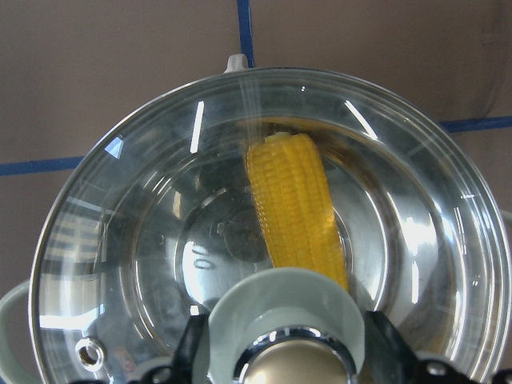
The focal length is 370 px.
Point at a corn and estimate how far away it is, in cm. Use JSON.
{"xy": [285, 170], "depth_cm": 22.0}
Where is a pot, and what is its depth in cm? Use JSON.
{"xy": [152, 232], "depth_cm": 24.2}
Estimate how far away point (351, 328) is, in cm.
15.3
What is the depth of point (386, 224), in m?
0.256
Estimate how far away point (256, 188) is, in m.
0.231
